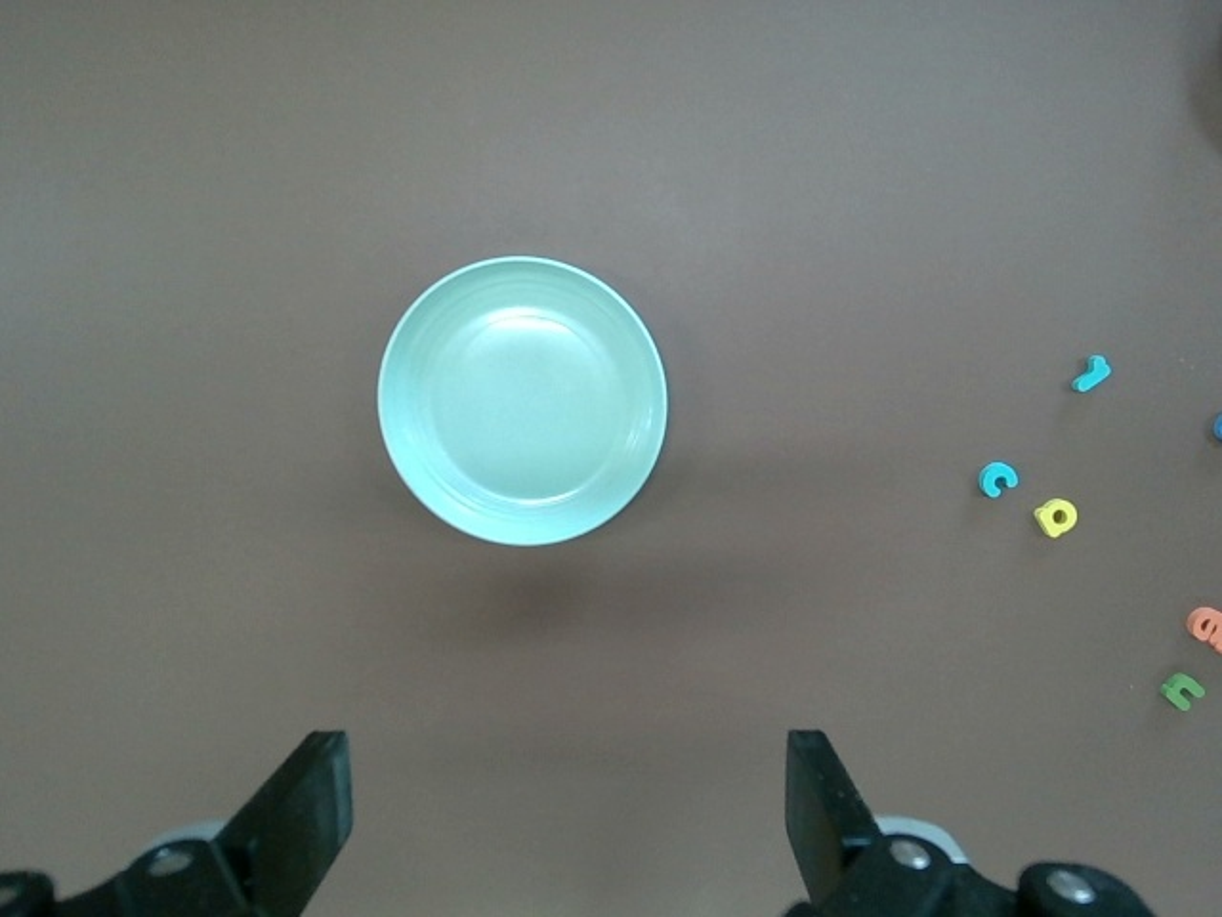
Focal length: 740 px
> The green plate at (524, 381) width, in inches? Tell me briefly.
The real-world width of the green plate at (524, 381) is close to 7.7 inches.
